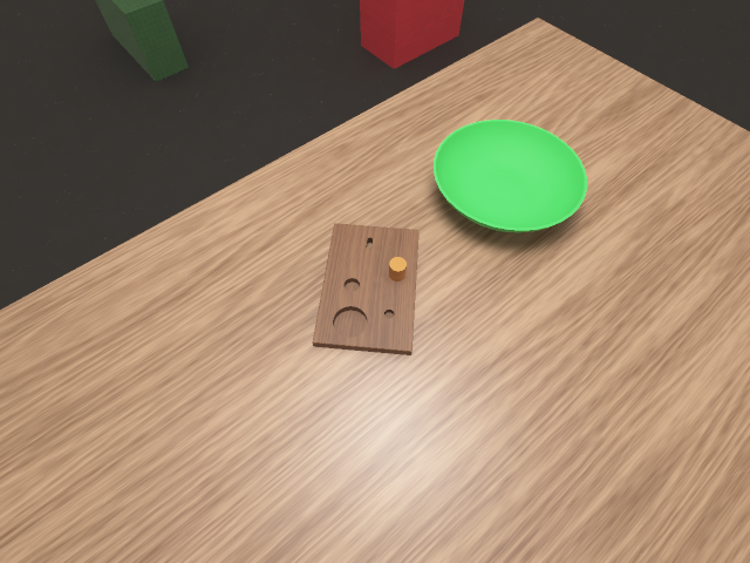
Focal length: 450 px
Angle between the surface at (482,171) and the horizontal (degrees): 1 deg
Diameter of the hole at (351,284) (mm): 16 mm
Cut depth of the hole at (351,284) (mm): 8 mm
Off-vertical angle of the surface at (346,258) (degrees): 90 deg
